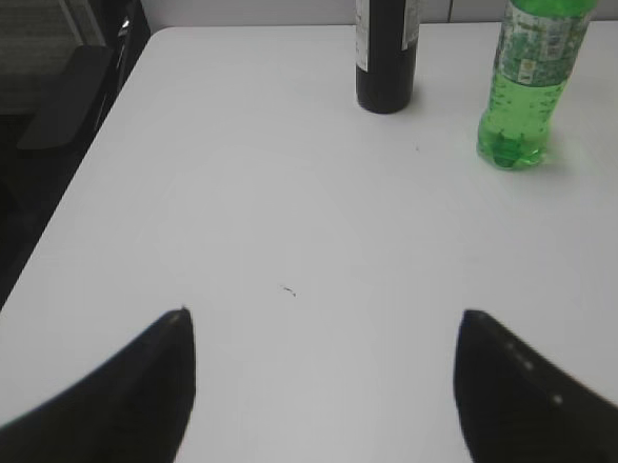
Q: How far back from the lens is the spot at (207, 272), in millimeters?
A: Estimated at 397mm.
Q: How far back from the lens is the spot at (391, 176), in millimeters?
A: Estimated at 462mm.
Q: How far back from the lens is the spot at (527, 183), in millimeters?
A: Estimated at 453mm.
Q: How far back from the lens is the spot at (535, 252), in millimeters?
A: Estimated at 404mm.
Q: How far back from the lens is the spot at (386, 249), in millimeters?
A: Estimated at 408mm.
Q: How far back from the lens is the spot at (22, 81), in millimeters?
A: Estimated at 1847mm.
